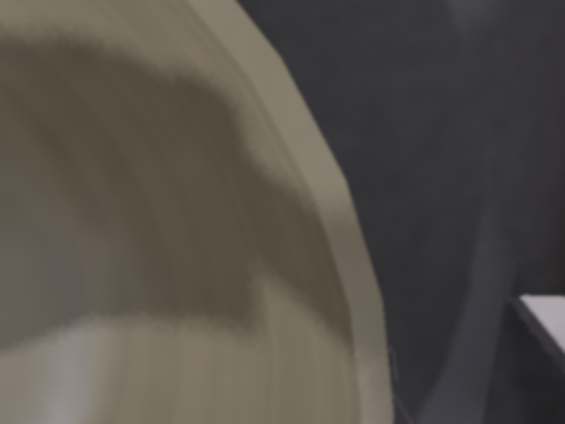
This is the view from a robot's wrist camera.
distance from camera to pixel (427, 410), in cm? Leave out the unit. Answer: 13
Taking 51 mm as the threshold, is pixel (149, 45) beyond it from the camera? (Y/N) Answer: Y
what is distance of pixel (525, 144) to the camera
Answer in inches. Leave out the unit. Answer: 4
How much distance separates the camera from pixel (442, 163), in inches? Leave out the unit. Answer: 4
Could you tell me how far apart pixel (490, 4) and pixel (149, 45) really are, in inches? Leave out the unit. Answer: 2
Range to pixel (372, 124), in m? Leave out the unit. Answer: 0.11
